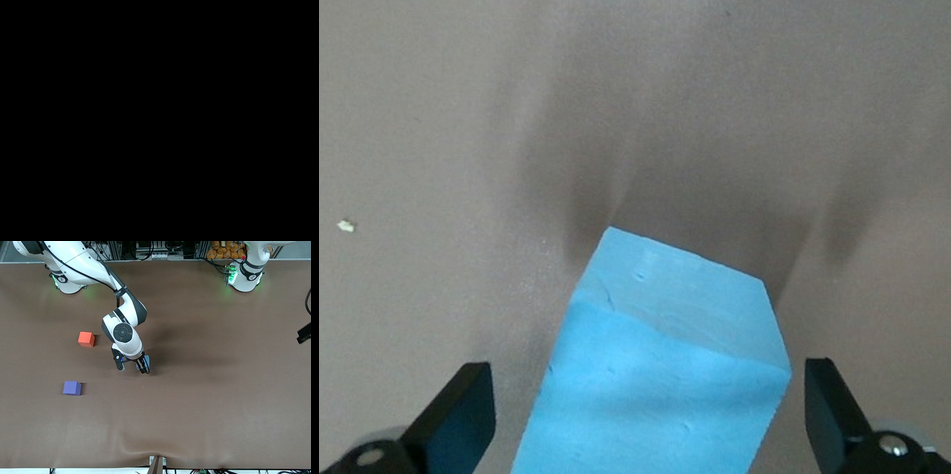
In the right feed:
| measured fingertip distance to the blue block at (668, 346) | 1.6in |
